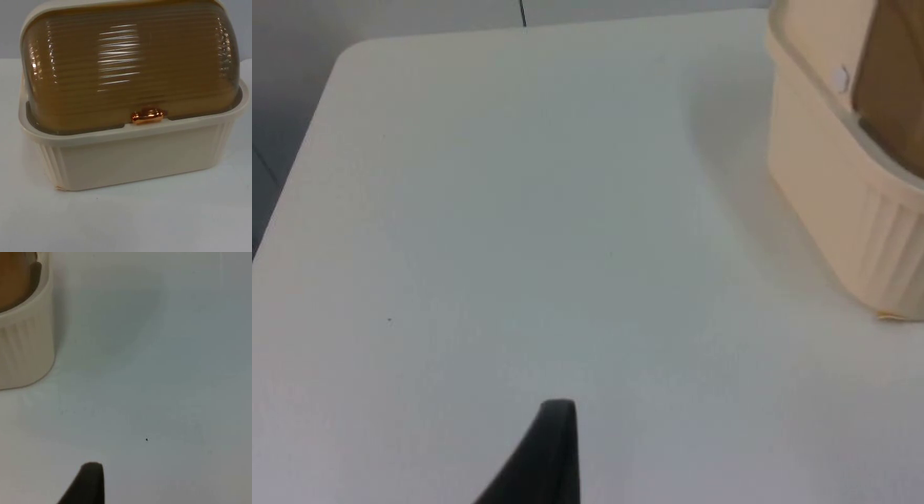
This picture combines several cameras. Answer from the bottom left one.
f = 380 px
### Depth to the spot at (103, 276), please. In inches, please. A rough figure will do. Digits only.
26

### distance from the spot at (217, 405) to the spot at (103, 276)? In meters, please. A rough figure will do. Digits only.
0.32

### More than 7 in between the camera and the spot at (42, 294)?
yes

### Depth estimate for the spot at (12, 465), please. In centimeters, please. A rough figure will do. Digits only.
42

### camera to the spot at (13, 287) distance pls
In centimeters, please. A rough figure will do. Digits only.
40

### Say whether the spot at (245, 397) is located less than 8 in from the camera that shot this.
no

